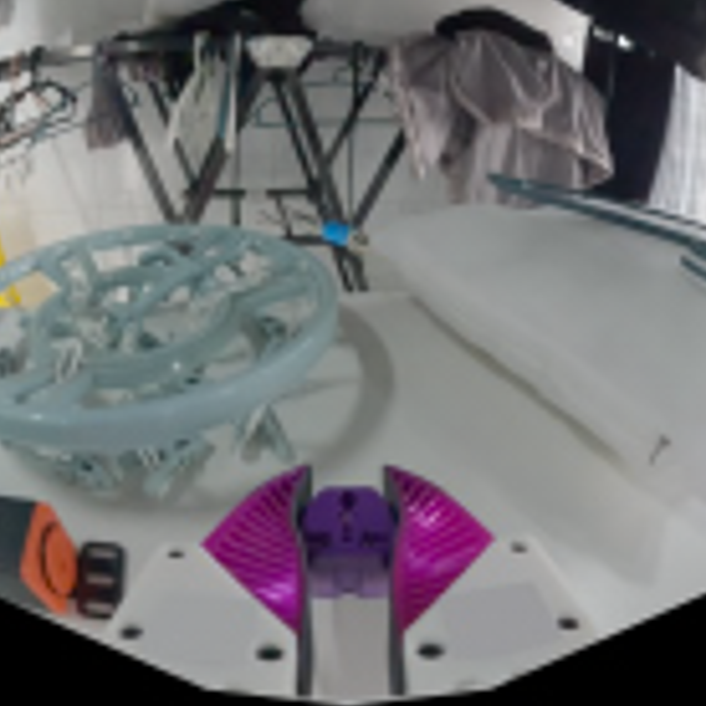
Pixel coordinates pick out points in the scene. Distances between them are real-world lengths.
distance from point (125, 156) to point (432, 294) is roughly 130 cm
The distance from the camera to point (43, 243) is 128 cm.
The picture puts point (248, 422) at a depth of 28 cm.
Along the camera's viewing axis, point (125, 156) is 121 cm out.
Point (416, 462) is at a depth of 28 cm.
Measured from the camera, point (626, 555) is 21 cm away.
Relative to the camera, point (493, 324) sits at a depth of 32 cm.
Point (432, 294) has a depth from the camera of 37 cm.
